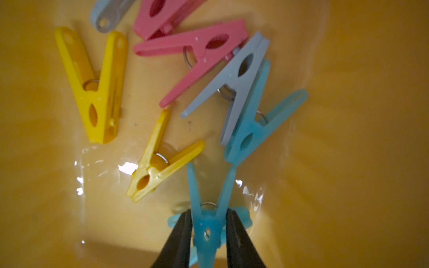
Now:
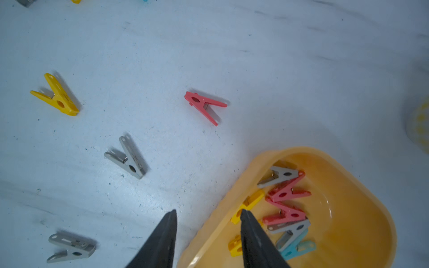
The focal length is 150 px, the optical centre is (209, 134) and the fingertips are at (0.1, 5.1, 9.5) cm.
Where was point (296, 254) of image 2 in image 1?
[264, 131]
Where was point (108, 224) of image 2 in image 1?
out of view
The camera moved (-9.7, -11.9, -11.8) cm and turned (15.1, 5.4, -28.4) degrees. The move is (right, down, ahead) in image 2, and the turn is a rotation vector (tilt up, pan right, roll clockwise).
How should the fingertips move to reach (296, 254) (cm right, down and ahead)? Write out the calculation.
Same point in image 1: (264, 131)
Lens distortion: small, but non-square pixels can throw off triangulation
Estimated depth ≈ 20.3 cm
Right of the camera ≈ 11.8 cm
Down from the camera ≈ 15.1 cm
Offset = (right, down, depth) - fingertips = (11.8, 15.1, 20.3) - (0.1, 5.1, 9.5) = (11.7, 10.0, 10.8) cm
Would the fingertips close on that exact spot? no
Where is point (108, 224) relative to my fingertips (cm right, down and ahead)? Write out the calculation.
Same point in image 1: out of view, so can't triangulate
Estimated depth ≈ 20.1 cm
Right of the camera ≈ -13.6 cm
Down from the camera ≈ 11.3 cm
Offset = (right, down, depth) - fingertips = (-13.6, 11.3, 20.1) - (0.1, 5.1, 9.5) = (-13.7, 6.2, 10.6) cm
Would the fingertips close on that exact spot? no
